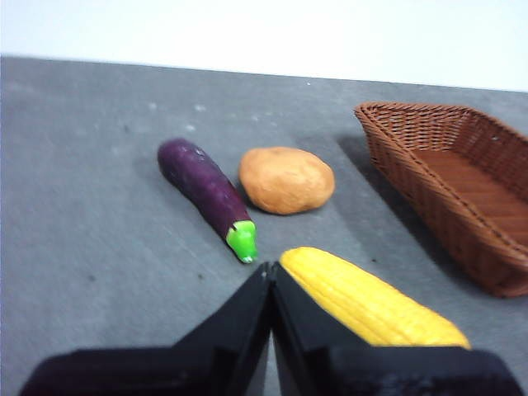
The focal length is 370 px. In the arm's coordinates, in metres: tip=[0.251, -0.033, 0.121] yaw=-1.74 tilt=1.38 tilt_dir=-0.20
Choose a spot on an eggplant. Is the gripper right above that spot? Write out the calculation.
Eggplant: at (206, 194)
Spot straight below the gripper: below the picture
Error right in the picture ≈ -0.042 m
Error up in the picture ≈ 0.172 m
Picture right, in the arm's axes = (cos(yaw), sin(yaw)) = (cos(-1.74), sin(-1.74)) = (-0.168, -0.986)
Picture up, in the arm's axes = (-sin(yaw), cos(yaw)) = (0.986, -0.168)
Move = error right × picture right + error up × picture up = -0.042 × (-0.168, -0.986) + 0.172 × (0.986, -0.168) = (0.177, 0.013) m
Target = tip + move = (0.251, -0.033) + (0.177, 0.013) = (0.428, -0.020) m
Distance to move = √(0.177² + 0.013²) = 0.177 m
Lined up (within 0.02 m)? 0.177 ≥ 0.02, so no
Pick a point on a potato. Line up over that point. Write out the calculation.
Potato: at (286, 178)
Spot straight below the gripper: below the picture
Error right in the picture ≈ 0.025 m
Error up in the picture ≈ 0.189 m
Picture right, in the arm's axes = (cos(yaw), sin(yaw)) = (cos(-1.74), sin(-1.74)) = (-0.168, -0.986)
Picture up, in the arm's axes = (-sin(yaw), cos(yaw)) = (0.986, -0.168)
Move = error right × picture right + error up × picture up = 0.025 × (-0.168, -0.986) + 0.189 × (0.986, -0.168) = (0.182, -0.056) m
Target = tip + move = (0.251, -0.033) + (0.182, -0.056) = (0.433, -0.089) m
Distance to move = √(0.182² + (-0.056)²) = 0.190 m
Already lined up (within 0.02 m)? 0.190 ≥ 0.02, so no
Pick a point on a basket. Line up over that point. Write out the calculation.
Basket: at (462, 186)
Spot straight below the gripper: below the picture
Error right in the picture ≈ 0.245 m
Error up in the picture ≈ 0.289 m
Picture right, in the arm's axes = (cos(yaw), sin(yaw)) = (cos(-1.74), sin(-1.74)) = (-0.168, -0.986)
Picture up, in the arm's axes = (-sin(yaw), cos(yaw)) = (0.986, -0.168)
Move = error right × picture right + error up × picture up = 0.245 × (-0.168, -0.986) + 0.289 × (0.986, -0.168) = (0.244, -0.290) m
Target = tip + move = (0.251, -0.033) + (0.244, -0.290) = (0.495, -0.323) m
Distance to move = √(0.244² + (-0.290)²) = 0.379 m
Already lined up (within 0.02 m)? 0.379 ≥ 0.02, so no
